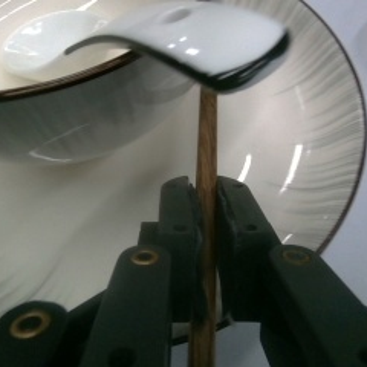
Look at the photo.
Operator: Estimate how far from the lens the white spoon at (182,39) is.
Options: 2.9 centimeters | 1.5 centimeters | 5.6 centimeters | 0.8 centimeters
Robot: 5.6 centimeters
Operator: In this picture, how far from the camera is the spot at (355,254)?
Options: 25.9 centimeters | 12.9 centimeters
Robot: 12.9 centimeters
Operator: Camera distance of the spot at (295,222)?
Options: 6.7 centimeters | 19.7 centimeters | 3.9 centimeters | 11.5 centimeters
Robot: 11.5 centimeters
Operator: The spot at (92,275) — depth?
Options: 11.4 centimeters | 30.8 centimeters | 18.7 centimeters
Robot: 11.4 centimeters
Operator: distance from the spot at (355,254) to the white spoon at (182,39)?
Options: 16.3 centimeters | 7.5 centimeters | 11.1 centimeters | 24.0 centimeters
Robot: 11.1 centimeters
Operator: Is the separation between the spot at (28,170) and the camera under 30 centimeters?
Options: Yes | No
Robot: Yes
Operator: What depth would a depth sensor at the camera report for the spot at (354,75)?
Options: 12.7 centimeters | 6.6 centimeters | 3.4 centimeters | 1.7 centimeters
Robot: 12.7 centimeters
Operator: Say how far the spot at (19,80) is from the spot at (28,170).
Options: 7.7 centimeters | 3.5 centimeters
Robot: 3.5 centimeters
